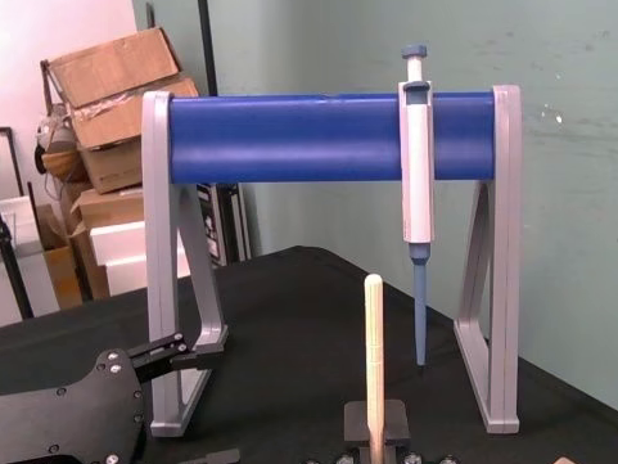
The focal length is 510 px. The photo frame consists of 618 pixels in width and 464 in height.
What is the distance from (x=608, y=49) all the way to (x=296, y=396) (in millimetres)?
567

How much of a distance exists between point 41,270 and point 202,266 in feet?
2.495

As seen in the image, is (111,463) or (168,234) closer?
(111,463)

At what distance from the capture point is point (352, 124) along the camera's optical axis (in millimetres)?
394

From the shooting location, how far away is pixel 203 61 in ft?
5.914

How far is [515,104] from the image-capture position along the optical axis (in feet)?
1.238

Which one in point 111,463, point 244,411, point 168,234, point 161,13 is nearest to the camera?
point 111,463

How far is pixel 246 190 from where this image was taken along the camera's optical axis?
174.0 centimetres

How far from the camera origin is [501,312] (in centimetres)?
39.5

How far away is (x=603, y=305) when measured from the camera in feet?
2.295

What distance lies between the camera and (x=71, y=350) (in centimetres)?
56.8

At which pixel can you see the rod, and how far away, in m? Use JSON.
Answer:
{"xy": [374, 386], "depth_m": 0.154}

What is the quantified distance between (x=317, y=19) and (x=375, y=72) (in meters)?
0.235

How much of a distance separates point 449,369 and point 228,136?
30.7 centimetres

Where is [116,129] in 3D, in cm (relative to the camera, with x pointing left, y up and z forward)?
(58.8, 31.5, 159.0)

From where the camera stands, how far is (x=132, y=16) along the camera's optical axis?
94.02 inches

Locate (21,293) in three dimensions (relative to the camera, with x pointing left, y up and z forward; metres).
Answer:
(0.554, -0.119, 1.011)

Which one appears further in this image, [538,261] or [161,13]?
[161,13]
